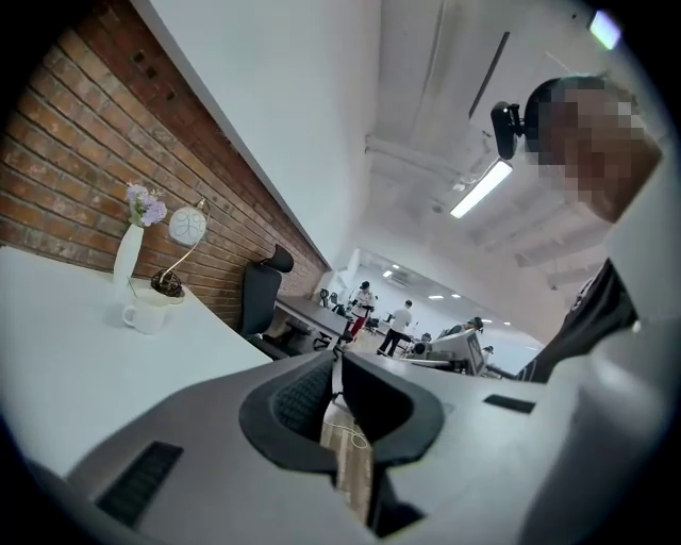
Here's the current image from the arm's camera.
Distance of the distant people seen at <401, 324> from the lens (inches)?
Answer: Approximately 155.6 inches.
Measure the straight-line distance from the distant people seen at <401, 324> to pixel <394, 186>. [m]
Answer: Approximately 3.257 meters.
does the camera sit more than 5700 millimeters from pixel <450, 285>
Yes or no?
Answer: No.
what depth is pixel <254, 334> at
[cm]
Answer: Approximately 112.7 centimeters.
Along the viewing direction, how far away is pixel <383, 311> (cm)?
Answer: Approximately 481.0 centimeters.
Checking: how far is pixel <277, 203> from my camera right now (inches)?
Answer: Approximately 42.2 inches.
